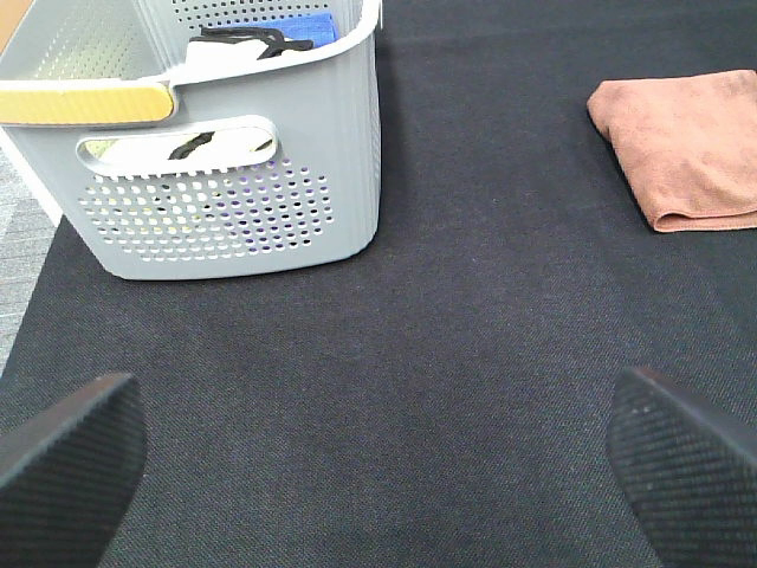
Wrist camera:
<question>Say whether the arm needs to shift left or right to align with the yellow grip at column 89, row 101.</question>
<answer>Left</answer>
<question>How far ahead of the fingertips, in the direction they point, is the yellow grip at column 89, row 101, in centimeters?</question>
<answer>23.0 cm</answer>
